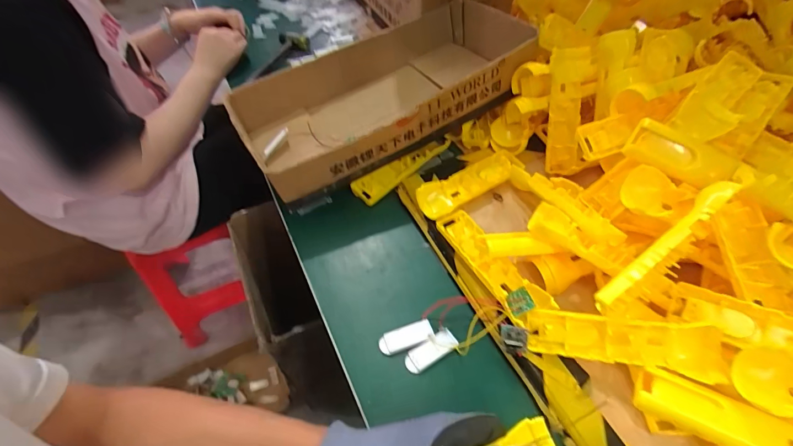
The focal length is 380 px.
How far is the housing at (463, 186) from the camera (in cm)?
50.7
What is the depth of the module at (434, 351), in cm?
39.5
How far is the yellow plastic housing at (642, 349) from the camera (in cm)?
36.0
